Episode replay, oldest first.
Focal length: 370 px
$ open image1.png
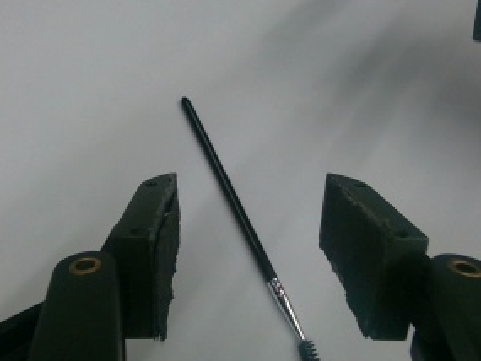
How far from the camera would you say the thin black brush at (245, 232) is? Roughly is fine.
19 cm
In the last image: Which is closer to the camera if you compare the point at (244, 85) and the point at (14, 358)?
the point at (14, 358)
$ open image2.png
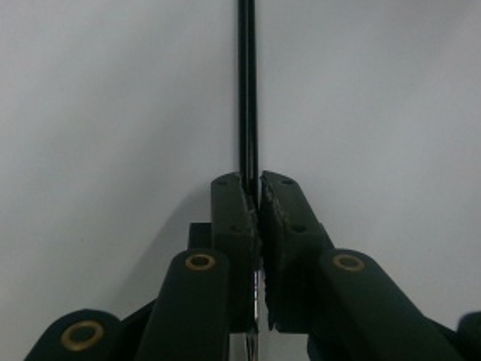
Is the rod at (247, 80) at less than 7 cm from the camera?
no
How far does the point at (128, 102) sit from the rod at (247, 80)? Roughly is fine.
4 cm
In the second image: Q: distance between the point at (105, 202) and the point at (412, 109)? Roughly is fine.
10 cm
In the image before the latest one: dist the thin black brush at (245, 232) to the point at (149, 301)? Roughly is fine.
11 cm
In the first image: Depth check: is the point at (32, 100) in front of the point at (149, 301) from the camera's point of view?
no
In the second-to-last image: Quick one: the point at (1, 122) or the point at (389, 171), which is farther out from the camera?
the point at (389, 171)
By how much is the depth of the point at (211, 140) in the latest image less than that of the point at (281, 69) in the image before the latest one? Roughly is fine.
13 cm
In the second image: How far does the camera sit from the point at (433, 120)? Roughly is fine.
12 cm
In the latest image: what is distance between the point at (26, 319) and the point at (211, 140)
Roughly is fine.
8 cm
